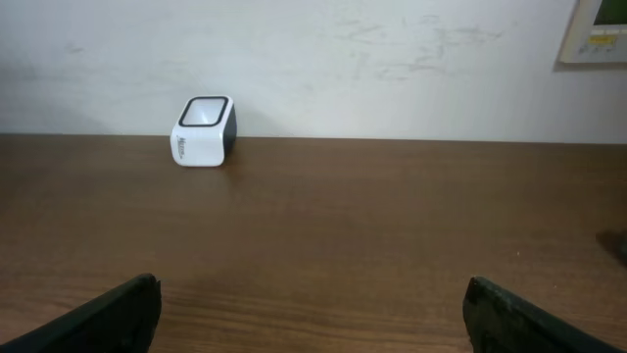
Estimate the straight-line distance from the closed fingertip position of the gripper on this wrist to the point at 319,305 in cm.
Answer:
21.6

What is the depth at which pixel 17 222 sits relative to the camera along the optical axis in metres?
0.421

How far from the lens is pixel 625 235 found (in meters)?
0.359

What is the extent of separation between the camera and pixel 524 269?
321 mm

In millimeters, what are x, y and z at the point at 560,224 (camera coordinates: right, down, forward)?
(302, 59, 380)

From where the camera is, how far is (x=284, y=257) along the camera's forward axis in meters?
0.349

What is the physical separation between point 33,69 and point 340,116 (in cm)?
63.2

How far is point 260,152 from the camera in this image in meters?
0.586

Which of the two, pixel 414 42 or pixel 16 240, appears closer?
pixel 16 240

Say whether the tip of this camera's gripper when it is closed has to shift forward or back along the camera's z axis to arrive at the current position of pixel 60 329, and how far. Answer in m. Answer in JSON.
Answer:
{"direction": "back", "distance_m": 0.034}

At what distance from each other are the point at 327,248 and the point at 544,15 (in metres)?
0.493

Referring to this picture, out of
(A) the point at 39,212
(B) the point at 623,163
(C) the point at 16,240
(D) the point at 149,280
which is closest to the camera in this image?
(D) the point at 149,280

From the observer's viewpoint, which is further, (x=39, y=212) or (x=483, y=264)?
(x=39, y=212)

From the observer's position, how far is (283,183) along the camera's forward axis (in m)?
0.484

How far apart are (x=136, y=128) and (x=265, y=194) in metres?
0.400

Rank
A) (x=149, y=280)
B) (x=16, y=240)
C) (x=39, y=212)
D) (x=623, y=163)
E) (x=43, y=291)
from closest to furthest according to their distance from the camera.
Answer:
(x=149, y=280) → (x=43, y=291) → (x=16, y=240) → (x=39, y=212) → (x=623, y=163)

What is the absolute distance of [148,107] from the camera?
65.2 cm

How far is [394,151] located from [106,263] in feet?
1.505

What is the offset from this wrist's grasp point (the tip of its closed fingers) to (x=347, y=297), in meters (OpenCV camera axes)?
(0.035, 0.080, 0.204)

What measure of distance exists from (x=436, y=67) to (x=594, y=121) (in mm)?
295

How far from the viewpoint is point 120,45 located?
1.962 ft

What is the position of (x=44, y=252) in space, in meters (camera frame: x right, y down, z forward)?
(-0.311, 0.090, 0.367)

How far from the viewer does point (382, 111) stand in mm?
597

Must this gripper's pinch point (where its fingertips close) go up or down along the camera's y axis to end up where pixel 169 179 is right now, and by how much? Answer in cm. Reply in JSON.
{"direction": "up", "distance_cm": 2.8}

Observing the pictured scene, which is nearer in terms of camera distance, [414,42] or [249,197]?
[249,197]

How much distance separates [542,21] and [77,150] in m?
0.855

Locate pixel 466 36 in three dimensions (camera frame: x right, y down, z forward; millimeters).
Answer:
(257, -228, 518)
